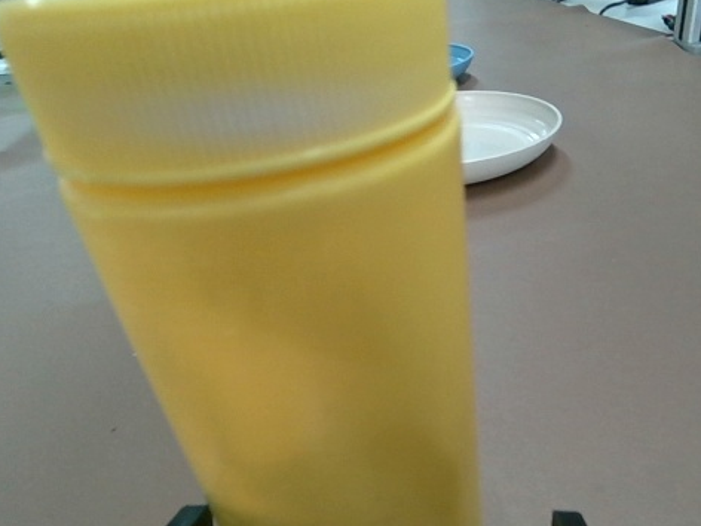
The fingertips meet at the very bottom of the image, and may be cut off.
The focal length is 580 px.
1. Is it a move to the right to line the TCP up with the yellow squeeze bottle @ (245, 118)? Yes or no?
no
